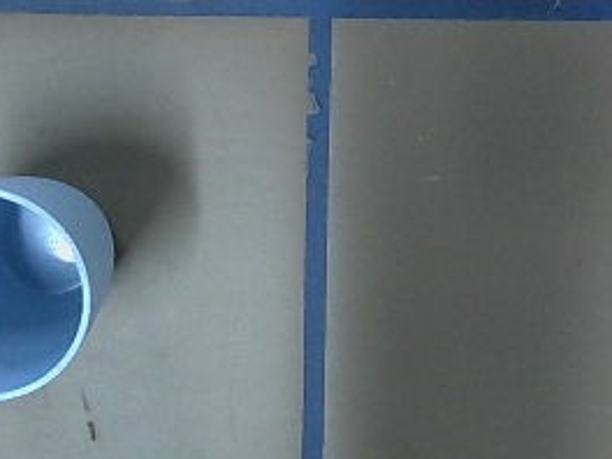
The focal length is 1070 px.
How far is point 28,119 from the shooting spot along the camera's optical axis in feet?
1.55

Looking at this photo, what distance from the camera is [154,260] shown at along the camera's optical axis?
482 millimetres

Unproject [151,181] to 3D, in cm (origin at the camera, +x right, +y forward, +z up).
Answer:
(-6.8, 47.6, 2.1)

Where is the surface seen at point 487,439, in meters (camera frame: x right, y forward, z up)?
(0.084, 0.495, -0.097)

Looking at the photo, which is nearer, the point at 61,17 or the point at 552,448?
the point at 61,17

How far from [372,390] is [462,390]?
0.136ft

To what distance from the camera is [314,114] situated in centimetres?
46.9

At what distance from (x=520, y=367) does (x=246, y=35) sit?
7.60 inches

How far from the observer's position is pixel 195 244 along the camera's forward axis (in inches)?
18.91

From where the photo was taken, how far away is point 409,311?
48.4 cm

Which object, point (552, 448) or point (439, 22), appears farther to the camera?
point (552, 448)

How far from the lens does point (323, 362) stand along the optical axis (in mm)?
489

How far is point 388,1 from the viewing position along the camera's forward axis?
18.09 inches

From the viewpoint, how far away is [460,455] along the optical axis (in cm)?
49.6

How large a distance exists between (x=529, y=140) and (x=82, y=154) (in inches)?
7.75

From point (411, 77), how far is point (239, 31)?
77 millimetres

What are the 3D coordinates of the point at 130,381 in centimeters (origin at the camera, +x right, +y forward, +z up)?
(-8.0, 49.3, -7.0)

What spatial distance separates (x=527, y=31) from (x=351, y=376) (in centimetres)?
17.2

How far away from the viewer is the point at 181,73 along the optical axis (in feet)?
1.53

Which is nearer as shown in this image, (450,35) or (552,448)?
(450,35)

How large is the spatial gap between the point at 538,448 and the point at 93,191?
0.23 meters
